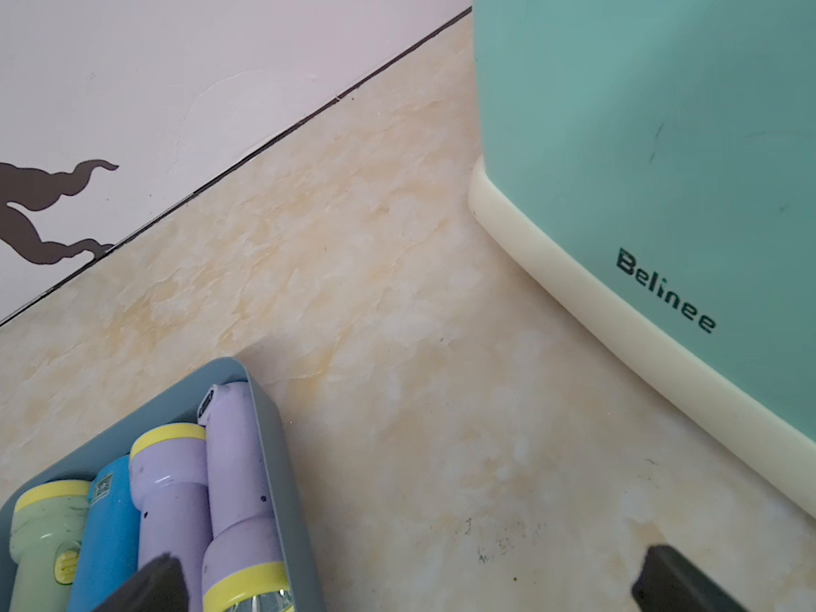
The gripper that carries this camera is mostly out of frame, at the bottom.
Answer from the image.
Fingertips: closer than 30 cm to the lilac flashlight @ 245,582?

yes

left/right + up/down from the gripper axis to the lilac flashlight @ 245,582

7.7 cm left and 10.6 cm down

